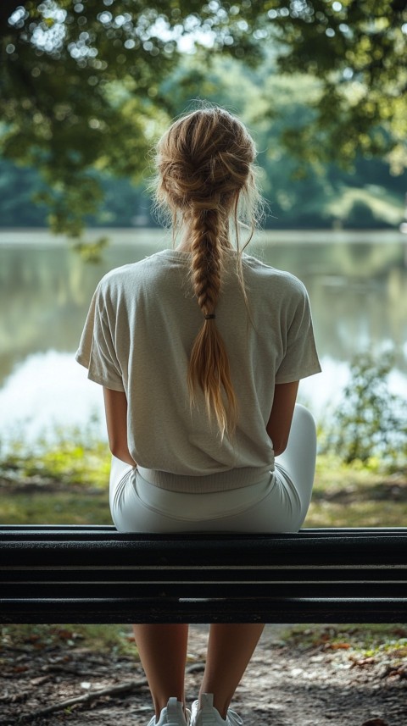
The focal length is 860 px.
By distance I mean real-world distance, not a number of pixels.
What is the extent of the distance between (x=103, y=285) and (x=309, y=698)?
1515 mm

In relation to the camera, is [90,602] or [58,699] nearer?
[90,602]

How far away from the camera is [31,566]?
202 centimetres

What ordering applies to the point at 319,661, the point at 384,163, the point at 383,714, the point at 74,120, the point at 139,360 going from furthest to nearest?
the point at 384,163 → the point at 74,120 → the point at 319,661 → the point at 383,714 → the point at 139,360

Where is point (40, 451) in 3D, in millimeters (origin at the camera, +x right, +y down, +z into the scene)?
(-1637, 893, 8672)

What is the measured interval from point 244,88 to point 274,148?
41.3 feet

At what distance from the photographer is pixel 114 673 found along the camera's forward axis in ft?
9.59

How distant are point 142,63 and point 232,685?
25.8 feet

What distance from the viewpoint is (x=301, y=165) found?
32.6ft

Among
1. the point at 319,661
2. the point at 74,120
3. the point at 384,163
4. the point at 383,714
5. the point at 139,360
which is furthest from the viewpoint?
the point at 384,163

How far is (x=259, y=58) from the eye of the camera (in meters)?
8.77

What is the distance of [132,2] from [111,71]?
1110 mm

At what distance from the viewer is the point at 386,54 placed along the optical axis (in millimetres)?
7879

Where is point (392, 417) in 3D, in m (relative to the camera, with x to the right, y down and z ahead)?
(1.61, 0.46, 7.36)

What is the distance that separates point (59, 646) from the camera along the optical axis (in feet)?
10.3

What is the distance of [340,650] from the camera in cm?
307

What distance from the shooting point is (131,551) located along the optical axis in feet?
6.40

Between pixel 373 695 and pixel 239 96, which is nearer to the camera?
pixel 373 695

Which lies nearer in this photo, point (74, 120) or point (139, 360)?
point (139, 360)

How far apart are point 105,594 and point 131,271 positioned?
2.47ft

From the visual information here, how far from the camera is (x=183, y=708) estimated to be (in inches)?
84.4

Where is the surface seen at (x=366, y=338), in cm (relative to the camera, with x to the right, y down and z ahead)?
(276, -42, 1464)

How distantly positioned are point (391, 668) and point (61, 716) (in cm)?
107
